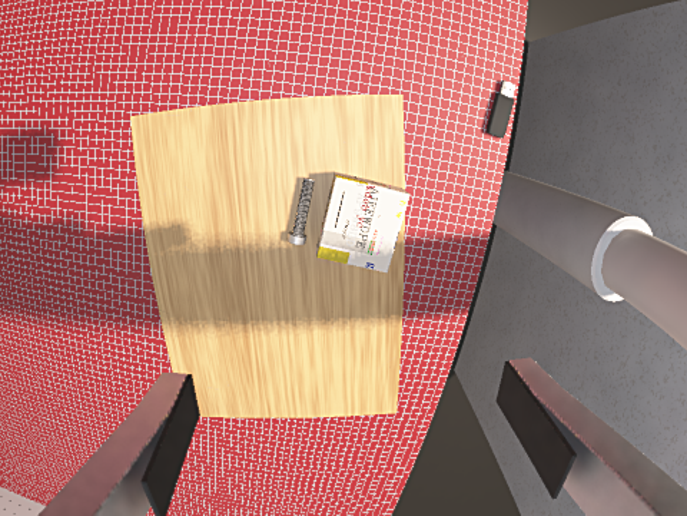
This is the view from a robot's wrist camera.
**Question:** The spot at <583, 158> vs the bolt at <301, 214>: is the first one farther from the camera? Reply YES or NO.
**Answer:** YES

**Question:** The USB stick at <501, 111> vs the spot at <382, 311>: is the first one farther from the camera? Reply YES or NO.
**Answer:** NO

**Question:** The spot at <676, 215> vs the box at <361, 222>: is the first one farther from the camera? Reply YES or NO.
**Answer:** YES

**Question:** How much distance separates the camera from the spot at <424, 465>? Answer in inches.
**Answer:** 52.5 inches

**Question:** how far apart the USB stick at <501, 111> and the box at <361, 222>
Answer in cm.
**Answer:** 15.3 centimetres

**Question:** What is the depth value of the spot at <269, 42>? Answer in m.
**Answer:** 0.294 metres

